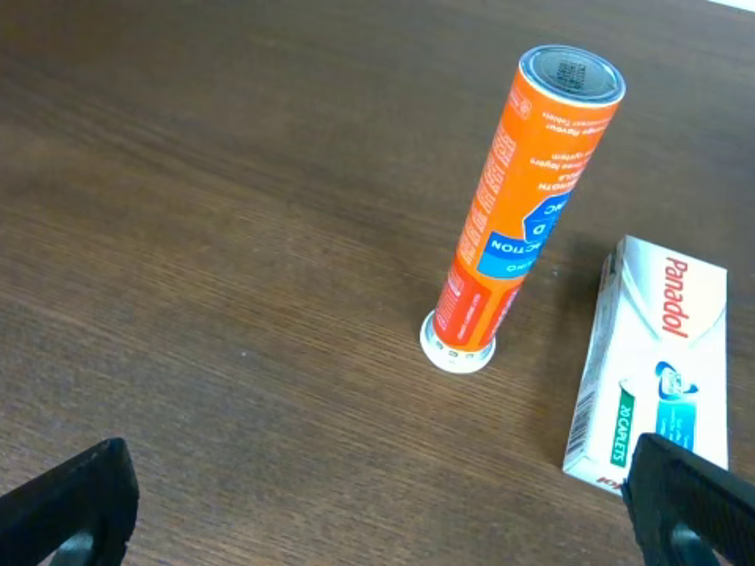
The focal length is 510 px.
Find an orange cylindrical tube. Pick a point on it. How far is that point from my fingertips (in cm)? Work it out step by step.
Where the fingertips would meet: pixel (381, 465), depth ≈ 9.5 cm
Orange cylindrical tube: pixel (568, 87), depth ≈ 13.0 cm
Forward = object depth - fingertip depth = 13.0 - 9.5 = 3.5 cm
Right of the fingertips ≈ 4.7 cm
Down from the fingertips ≈ -8.4 cm
Distance = √(forward² + right² + down²) = √(3.5² + 4.7² + (-8.4)²) = 10.2 cm
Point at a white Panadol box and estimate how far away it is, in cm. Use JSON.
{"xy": [653, 379], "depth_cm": 20.7}
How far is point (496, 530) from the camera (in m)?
0.193
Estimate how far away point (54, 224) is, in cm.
25.7
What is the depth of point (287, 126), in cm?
32.0
